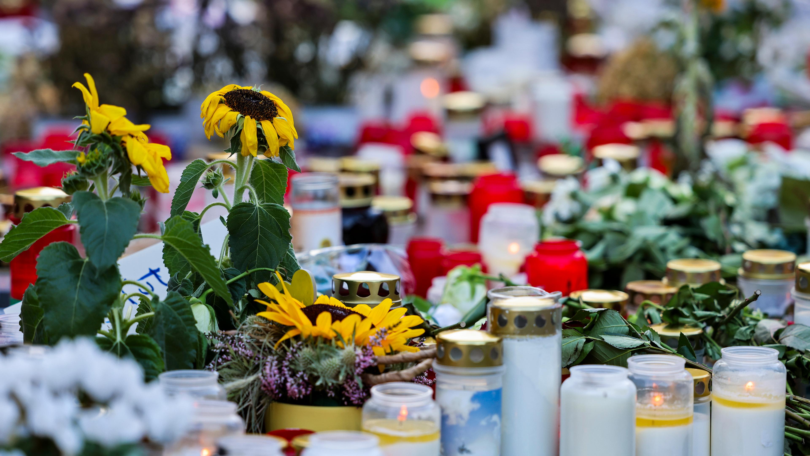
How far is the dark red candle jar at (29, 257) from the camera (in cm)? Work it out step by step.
Edges: (22, 189), (20, 299)
True size ≈ 10.6 cm
Apparent size = √((22 − 20)² + (299 − 189)²) = 110 px
Focal length ≈ 4980 px
Depth = focal length × true size ÷ apparent size = 4980 × 10.6 ÷ 110 = 479.9 cm
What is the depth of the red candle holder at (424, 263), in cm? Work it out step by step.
Edges: (425, 237), (422, 297)
True size ≈ 6.1 cm
Apparent size = √((425 − 422)² + (297 − 237)²) = 60 px
Depth = focal length × true size ÷ apparent size = 4980 × 6.1 ÷ 60 = 506.3 cm
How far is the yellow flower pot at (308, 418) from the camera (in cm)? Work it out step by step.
Edges: (265, 416), (361, 416)
True size ≈ 8.6 cm
Apparent size = 361 − 265 = 96 px
Depth = focal length × true size ÷ apparent size = 4980 × 8.6 ÷ 96 = 446.1 cm
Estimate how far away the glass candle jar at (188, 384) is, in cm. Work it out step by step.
Edges: (160, 383), (223, 387)
True size ≈ 5.5 cm
Apparent size = √((223 − 160)² + (387 − 383)²) = 63 px
Depth = focal length × true size ÷ apparent size = 4980 × 5.5 ÷ 63 = 434.8 cm
